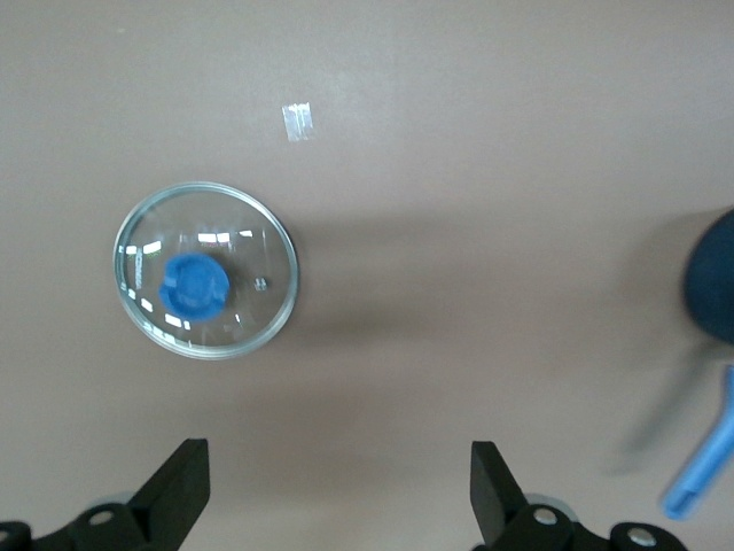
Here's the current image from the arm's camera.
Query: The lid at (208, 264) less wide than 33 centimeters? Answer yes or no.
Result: Yes
